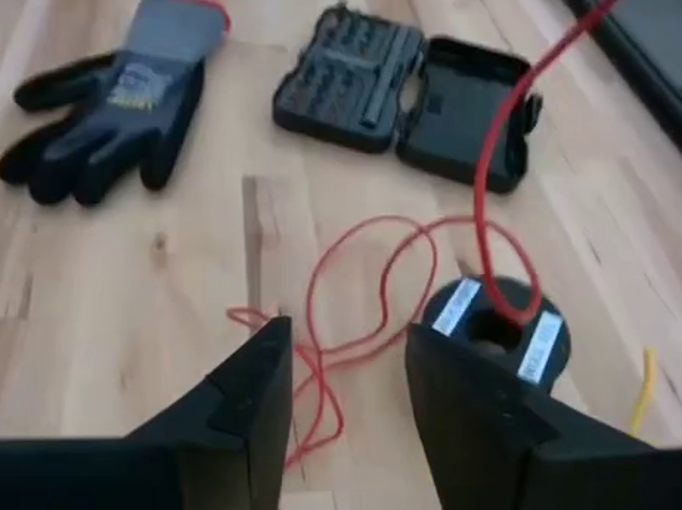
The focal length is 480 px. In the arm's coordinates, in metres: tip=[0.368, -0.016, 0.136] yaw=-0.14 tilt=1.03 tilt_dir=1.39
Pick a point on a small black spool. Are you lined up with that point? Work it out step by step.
Small black spool: at (461, 316)
Where the gripper would land if it went straight down: (306, 487)
Error right in the image ≈ 0.073 m
Error up in the image ≈ 0.072 m
Image right, in the arm's axes = (cos(yaw), sin(yaw)) = (cos(-0.14), sin(-0.14)) = (0.990, -0.140)
Image up, in the arm's axes = (-sin(yaw), cos(yaw)) = (0.140, 0.990)
Move = error right × image right + error up × image up = 0.073 × (0.990, -0.140) + 0.072 × (0.140, 0.990) = (0.082, 0.061) m
New position = tip + move = (0.368, -0.016) + (0.082, 0.061) = (0.450, 0.045) m
Length of the move = √(0.082² + 0.061²) = 0.102 m
Lined up (within 0.02 m)? 0.102 ≥ 0.02, so no
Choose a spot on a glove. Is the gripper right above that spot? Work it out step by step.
Glove: at (133, 87)
Where the gripper would land if it went straight down: (306, 487)
Error right in the image ≈ -0.127 m
Error up in the image ≈ 0.252 m
Image right, in the arm's axes = (cos(yaw), sin(yaw)) = (cos(-0.14), sin(-0.14)) = (0.990, -0.140)
Image up, in the arm's axes = (-sin(yaw), cos(yaw)) = (0.140, 0.990)
Move = error right × image right + error up × image up = -0.127 × (0.990, -0.140) + 0.252 × (0.140, 0.990) = (-0.090, 0.267) m
New position = tip + move = (0.368, -0.016) + (-0.090, 0.267) = (0.278, 0.251) m
Length of the move = √((-0.090)² + 0.267²) = 0.282 m
Lined up (within 0.02 m)? 0.282 ≥ 0.02, so no
